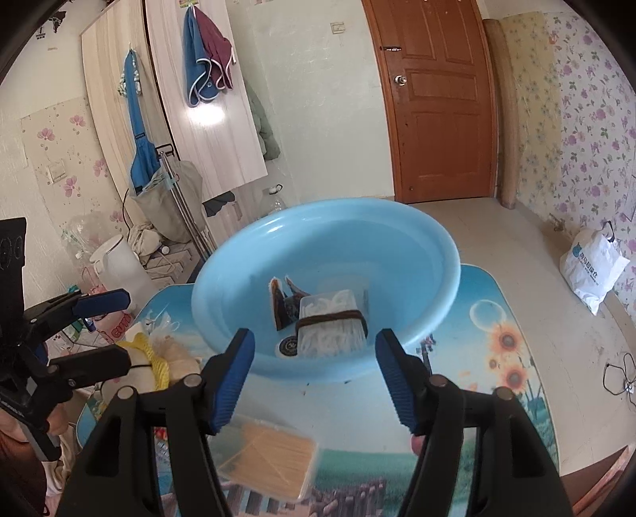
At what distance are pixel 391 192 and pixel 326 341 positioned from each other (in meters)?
1.61

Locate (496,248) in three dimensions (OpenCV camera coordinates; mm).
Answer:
(1008, -113, 1077)

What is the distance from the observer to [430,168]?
1.44 metres

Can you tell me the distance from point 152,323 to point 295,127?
4.532 ft

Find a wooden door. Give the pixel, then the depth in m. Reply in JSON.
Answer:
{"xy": [437, 99], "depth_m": 1.135}

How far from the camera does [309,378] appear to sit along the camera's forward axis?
0.13 meters

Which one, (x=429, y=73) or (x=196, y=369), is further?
(x=429, y=73)

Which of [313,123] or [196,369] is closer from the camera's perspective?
[196,369]

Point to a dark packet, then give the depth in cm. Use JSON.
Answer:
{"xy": [280, 306], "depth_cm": 26.1}

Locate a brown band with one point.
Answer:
(332, 318)

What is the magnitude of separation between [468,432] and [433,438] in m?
0.16

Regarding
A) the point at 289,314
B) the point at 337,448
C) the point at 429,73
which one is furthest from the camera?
the point at 429,73

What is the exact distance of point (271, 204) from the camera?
5.115 feet

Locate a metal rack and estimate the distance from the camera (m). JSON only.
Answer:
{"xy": [183, 214], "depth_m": 0.647}

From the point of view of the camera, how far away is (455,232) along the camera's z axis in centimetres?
126.2

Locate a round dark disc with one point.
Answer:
[288, 346]

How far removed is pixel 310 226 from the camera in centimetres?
32.3

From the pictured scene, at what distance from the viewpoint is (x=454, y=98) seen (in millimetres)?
1111

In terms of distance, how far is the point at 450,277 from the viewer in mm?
159

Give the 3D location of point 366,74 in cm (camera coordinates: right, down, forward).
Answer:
(30.8, -115.2, 109.1)

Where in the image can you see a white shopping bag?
(592,270)

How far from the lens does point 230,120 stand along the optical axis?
2.665 ft
